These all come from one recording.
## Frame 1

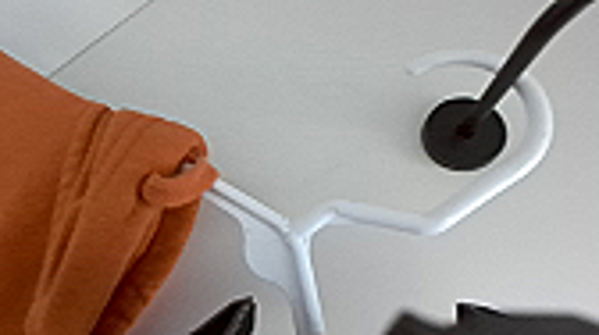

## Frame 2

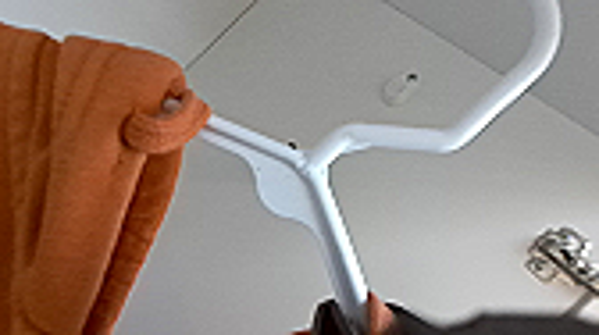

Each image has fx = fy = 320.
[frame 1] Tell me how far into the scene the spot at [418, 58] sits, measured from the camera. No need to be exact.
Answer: Approximately 205 mm.
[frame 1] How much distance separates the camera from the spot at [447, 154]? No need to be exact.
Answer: It's about 186 mm away.
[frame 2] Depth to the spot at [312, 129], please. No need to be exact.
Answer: Maybe 351 mm.
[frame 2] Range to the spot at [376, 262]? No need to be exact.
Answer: The spot at [376, 262] sits about 312 mm away.
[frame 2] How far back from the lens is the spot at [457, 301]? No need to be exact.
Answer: Estimated at 320 mm.
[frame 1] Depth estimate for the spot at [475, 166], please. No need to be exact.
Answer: Depth: 183 mm.
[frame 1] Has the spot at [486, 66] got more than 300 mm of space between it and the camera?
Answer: No.
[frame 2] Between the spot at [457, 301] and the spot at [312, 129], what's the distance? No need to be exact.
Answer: roughly 231 mm
